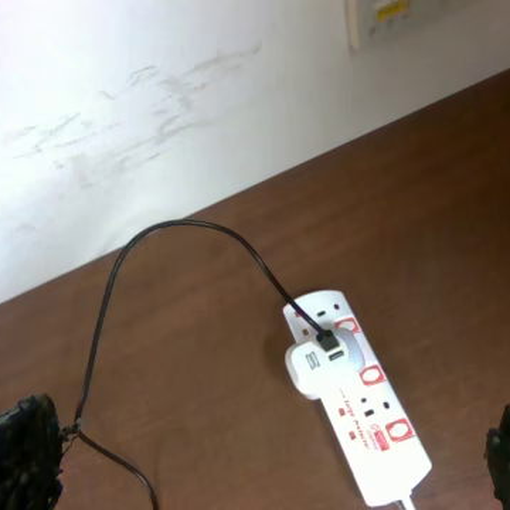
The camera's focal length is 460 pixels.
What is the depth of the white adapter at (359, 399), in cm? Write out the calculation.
True size ≈ 6.5 cm
Edge pixels: (327, 417), (390, 384)
Apparent size = sqrt((390 - 327)^2 + (417 - 384)^2) = 71 px
Distance = focal length * true size / apparent size = 460 * 6.5 / 71 = 42.1 cm
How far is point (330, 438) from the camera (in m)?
0.435
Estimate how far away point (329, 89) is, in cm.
53.7
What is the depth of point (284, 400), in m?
0.462
